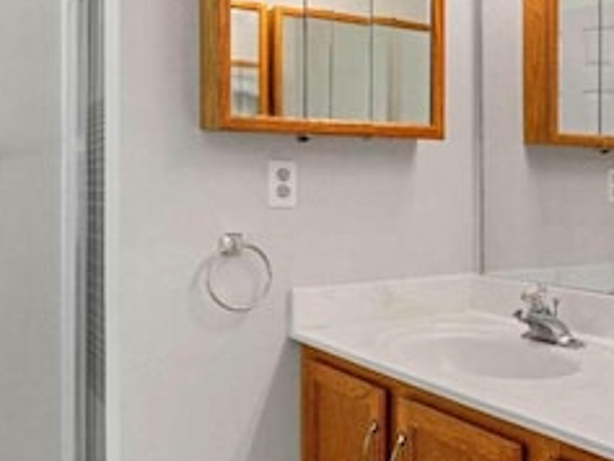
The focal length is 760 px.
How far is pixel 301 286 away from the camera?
192 centimetres

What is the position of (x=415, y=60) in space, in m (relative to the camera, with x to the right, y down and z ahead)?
(0.29, -0.45, 1.97)

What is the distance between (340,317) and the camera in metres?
1.94

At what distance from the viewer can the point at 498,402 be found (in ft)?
4.07

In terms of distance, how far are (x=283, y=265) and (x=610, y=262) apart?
80 cm

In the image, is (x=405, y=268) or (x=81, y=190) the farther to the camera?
(x=81, y=190)

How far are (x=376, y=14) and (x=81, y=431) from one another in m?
1.70

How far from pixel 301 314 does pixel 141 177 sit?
51 cm

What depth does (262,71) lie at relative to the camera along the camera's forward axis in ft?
5.81

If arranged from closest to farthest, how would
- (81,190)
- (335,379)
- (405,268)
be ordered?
(335,379) < (405,268) < (81,190)

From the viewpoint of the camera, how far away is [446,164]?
2115mm

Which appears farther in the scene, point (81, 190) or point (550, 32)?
point (81, 190)

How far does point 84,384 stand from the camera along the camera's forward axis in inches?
104

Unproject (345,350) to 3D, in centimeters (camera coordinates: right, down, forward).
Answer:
(9, 26, 166)

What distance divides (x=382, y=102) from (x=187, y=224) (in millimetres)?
576

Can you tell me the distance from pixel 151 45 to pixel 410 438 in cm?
103

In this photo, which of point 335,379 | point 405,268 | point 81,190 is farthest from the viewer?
point 81,190

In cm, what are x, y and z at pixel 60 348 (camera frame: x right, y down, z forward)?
(-84, 40, 274)

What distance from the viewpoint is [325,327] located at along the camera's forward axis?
1905 millimetres

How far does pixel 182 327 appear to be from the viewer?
180 centimetres

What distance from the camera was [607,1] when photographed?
5.97ft

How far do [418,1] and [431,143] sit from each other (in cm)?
39
